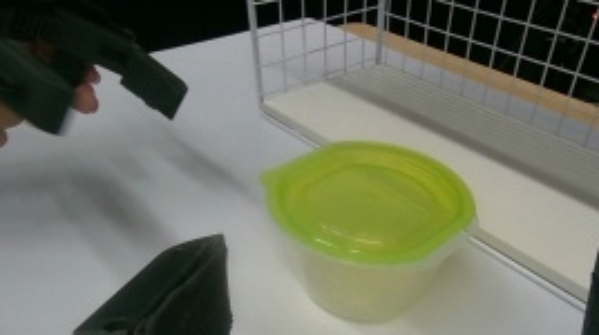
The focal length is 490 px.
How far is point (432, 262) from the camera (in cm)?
22.5
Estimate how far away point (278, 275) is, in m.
0.293
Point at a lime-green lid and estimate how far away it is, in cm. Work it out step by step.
Position in the image: (372, 204)
Endpoints: (269, 202), (472, 202)
Apparent size = 472 - 269 = 203 px
Physical size ~ 10.4 cm
Distance from the camera = focal length * physical size / apparent size = 490 * 10.4 / 203 = 25.1 cm
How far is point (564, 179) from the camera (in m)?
0.362
